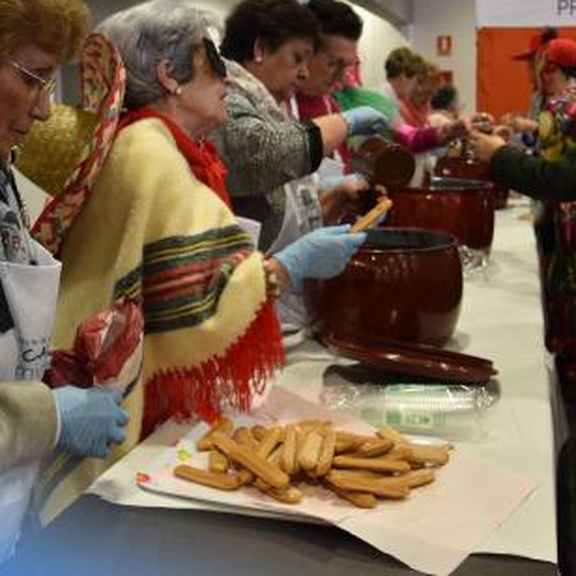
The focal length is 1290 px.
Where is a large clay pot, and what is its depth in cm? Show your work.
Position in the image: (393, 288)
Edge pixels: (313, 309), (462, 272)
Size in the image = √((462 − 313)² + (309 − 272)²) = 154 px
True size ≈ 29.2 cm
Depth = focal length × true size / size in the image = 1290 × 29.2 / 154 = 244.6 cm
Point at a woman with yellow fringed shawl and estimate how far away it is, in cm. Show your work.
Position in the image: (171, 255)
Edge pixels: (58, 513), (186, 8)
Size in the image = √((186 − 58)² + (513 − 8)²) = 521 px
True size ≈ 90.9 cm
Depth = focal length × true size / size in the image = 1290 × 90.9 / 521 = 225.1 cm
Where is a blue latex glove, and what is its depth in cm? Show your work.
Position in the image: (320, 253)
Edge pixels: (285, 270), (365, 232)
Size in the image = √((365 − 285)² + (270 − 232)²) = 89 px
True size ≈ 16.5 cm
Depth = focal length × true size / size in the image = 1290 × 16.5 / 89 = 239.2 cm
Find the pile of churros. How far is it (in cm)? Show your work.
Position in the image: (315, 460)
Edge pixels: (176, 466), (447, 462)
Size in the image = √((447 − 176)² + (466 − 462)²) = 271 px
True size ≈ 40.9 cm
Depth = focal length × true size / size in the image = 1290 × 40.9 / 271 = 194.7 cm
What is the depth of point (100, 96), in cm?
226.6
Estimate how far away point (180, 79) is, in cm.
247.9
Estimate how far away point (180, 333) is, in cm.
221.8
